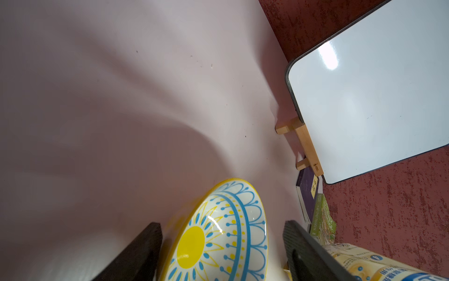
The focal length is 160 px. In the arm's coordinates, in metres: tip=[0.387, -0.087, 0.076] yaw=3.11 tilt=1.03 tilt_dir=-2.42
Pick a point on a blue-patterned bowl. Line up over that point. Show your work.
Blue-patterned bowl: pixel (219, 250)
Spot straight below the gripper: (165, 210)
Offset right in the image ≈ 0.050 m
Offset up in the image ≈ -0.042 m
Image right, in the arm's axes = (cos(yaw), sin(yaw)) = (cos(3.11), sin(3.11)) = (-1.000, 0.032)
Image up, in the arm's axes = (-sin(yaw), cos(yaw)) = (-0.032, -1.000)
Move = offset right × image right + offset up × image up = 0.050 × (-1.000, 0.032) + (-0.042) × (-0.032, -1.000) = (-0.049, 0.044) m
Target = tip + move = (0.387, -0.087) + (-0.049, 0.044) = (0.338, -0.043) m
Distance to move = √((-0.049)² + 0.044²) = 0.066 m
Lined up already (within 0.02 m)? 0.066 ≥ 0.02, so no
